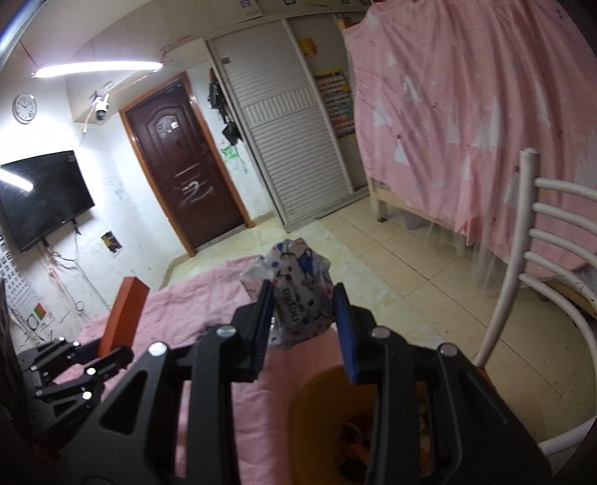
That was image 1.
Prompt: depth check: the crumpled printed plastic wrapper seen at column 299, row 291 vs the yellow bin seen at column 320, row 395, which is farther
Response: The yellow bin

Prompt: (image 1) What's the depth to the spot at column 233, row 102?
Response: 1.6 m

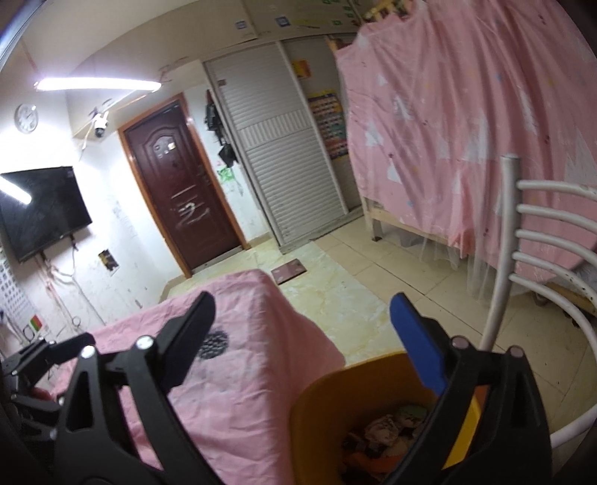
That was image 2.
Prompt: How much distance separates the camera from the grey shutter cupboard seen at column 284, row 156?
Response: 2.0 m

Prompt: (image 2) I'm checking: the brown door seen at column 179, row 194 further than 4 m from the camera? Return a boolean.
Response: False

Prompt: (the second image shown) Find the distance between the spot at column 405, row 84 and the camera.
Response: 0.9 m

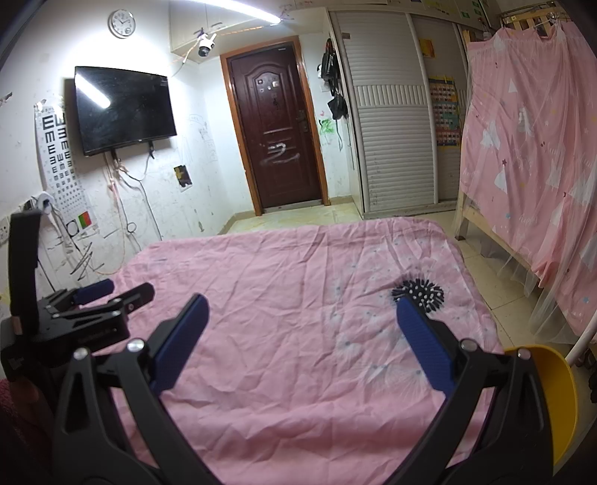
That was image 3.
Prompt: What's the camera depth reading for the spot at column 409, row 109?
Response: 1.6 m

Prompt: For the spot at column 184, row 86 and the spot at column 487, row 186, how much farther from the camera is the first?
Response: 0.7 m

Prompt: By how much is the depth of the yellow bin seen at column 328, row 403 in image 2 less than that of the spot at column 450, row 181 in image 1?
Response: 0.7 m

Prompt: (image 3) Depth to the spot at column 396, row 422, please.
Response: 0.1 m

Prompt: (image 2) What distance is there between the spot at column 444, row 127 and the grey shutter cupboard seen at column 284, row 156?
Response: 1.4 m

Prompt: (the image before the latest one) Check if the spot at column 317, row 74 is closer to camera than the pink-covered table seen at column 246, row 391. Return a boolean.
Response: False

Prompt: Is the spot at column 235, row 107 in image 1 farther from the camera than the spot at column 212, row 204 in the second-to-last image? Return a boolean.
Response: False

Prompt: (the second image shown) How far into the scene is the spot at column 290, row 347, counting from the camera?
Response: 0.3 m

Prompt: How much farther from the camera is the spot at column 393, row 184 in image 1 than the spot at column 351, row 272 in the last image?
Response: 1.1 m

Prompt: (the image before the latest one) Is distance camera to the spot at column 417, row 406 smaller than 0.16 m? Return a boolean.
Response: False

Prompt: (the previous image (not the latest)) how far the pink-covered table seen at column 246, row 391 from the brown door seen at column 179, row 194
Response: 2.7 m

